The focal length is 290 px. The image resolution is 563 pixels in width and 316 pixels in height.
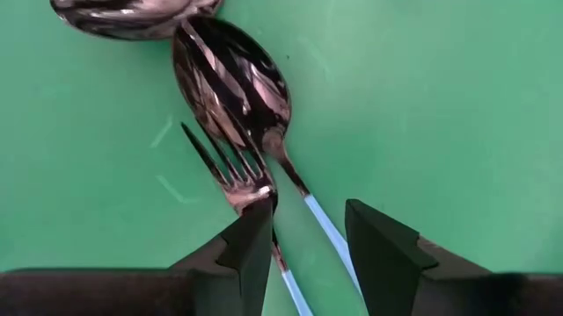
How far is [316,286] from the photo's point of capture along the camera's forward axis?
0.527 ft

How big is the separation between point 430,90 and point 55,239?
0.677 feet

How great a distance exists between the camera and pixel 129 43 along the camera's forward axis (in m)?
0.129

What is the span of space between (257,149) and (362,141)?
0.054 metres

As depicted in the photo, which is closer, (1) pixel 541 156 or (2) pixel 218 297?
(2) pixel 218 297

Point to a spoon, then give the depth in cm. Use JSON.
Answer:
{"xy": [230, 83], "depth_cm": 12.1}

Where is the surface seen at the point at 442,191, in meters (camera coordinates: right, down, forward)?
(0.086, 0.018, 0.152)

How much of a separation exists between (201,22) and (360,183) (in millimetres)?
106

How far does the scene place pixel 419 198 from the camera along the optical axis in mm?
153

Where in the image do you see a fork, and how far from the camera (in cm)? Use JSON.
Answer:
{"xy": [230, 171], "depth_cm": 13.9}

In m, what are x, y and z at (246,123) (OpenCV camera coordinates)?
(-0.016, -0.016, 0.128)

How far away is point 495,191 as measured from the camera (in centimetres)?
15.4

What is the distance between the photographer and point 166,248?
15.1 cm

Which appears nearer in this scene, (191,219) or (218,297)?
(218,297)

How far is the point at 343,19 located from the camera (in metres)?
0.132

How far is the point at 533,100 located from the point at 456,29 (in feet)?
0.184

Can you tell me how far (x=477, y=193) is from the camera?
0.154m

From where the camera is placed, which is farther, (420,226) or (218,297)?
(420,226)

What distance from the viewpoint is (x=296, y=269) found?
0.516 feet
